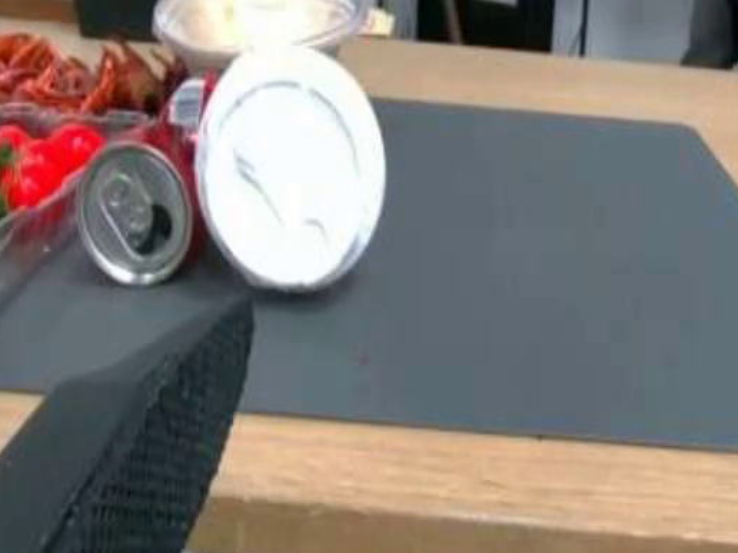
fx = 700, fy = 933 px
Of the two, the point at (445, 89) and the point at (469, 425), the one nearest the camera is the point at (469, 425).
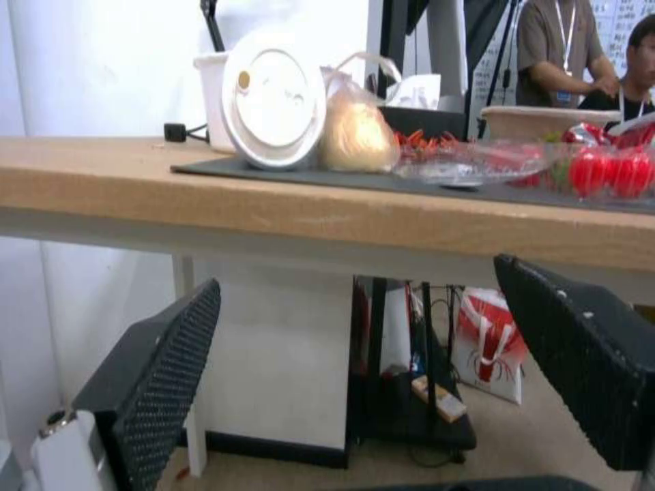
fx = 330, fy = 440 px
Of the two, the point at (426, 249) and the point at (389, 166), the one nearest the camera is the point at (426, 249).
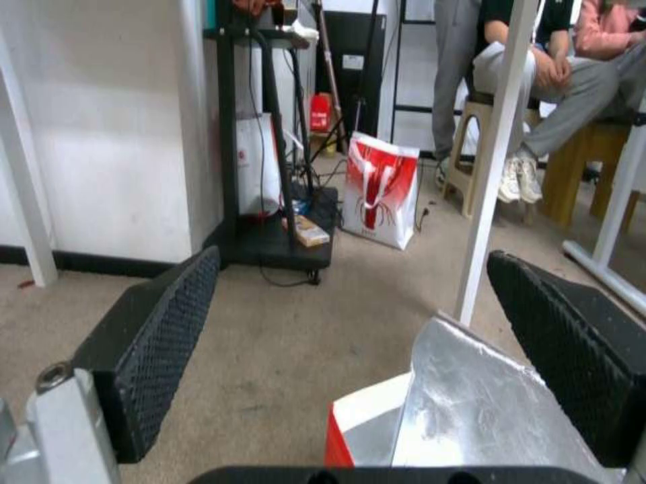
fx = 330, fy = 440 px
Of the two, the point at (151, 391) and the point at (285, 252), the one nearest the camera is the point at (151, 391).
